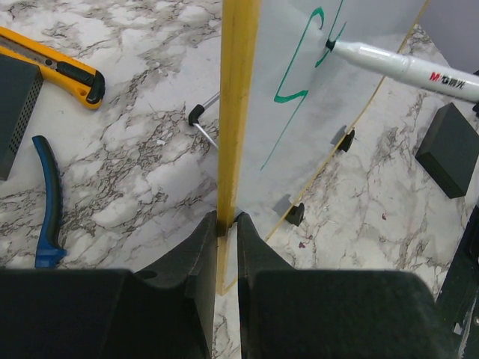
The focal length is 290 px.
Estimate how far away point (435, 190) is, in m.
0.486
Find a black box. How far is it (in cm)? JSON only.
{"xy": [447, 152], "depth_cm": 48.7}
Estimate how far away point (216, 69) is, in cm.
36.1
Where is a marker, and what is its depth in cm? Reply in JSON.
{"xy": [409, 70], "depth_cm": 11.0}
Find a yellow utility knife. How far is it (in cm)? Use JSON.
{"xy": [72, 75], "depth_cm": 26.5}
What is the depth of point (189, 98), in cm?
33.3
